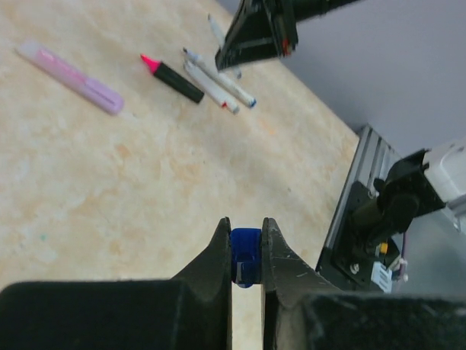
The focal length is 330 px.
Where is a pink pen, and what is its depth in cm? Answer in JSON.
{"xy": [91, 89], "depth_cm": 36.5}
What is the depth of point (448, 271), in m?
0.622
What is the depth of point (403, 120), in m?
0.718
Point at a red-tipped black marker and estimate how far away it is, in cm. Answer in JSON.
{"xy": [163, 72], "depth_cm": 44.5}
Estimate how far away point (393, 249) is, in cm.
54.8
